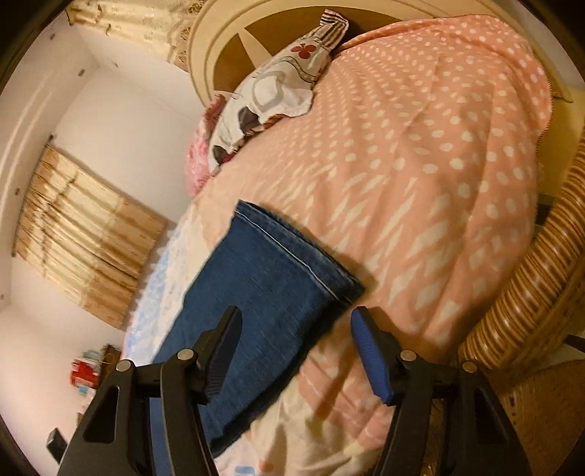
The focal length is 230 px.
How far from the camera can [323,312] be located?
5.03 inches

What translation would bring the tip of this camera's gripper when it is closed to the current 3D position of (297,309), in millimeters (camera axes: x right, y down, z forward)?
(1, 0, 11)

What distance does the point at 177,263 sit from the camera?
1.767ft

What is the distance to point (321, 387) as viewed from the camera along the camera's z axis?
0.109 m

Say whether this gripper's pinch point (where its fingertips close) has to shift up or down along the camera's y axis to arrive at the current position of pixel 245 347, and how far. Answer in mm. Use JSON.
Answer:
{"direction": "down", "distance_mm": 35}

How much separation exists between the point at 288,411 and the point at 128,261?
250.9 cm

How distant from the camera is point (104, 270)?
178.7 cm

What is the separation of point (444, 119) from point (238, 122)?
46.8 centimetres

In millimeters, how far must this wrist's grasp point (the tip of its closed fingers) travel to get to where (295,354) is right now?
26

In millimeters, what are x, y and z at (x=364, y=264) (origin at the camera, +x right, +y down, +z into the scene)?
(41, 7, 126)

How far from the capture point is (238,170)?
0.423 meters

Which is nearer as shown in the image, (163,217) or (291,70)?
(291,70)

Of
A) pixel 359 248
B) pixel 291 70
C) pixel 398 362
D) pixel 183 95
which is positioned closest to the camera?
pixel 398 362

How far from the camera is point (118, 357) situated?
74.45 inches

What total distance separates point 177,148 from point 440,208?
2462mm

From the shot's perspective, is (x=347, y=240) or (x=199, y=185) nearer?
(x=347, y=240)

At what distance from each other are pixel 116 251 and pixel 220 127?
2.126 metres

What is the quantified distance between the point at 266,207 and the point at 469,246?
0.185 metres

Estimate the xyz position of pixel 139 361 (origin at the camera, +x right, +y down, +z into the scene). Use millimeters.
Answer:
(-419, 296, 447)

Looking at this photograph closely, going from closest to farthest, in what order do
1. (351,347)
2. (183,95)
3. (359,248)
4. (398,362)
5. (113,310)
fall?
(398,362) → (351,347) → (359,248) → (183,95) → (113,310)

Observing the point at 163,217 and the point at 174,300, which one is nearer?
the point at 174,300

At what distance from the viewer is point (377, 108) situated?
0.565 ft

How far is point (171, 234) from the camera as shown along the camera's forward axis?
2130 mm

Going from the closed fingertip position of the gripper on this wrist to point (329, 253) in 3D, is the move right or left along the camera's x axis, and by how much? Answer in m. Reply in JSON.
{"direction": "right", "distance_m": 0.022}

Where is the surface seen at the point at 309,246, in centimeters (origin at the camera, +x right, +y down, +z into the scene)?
(1.1, -0.4, 15.4)

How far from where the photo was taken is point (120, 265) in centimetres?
187.4

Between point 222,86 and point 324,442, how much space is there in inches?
52.87
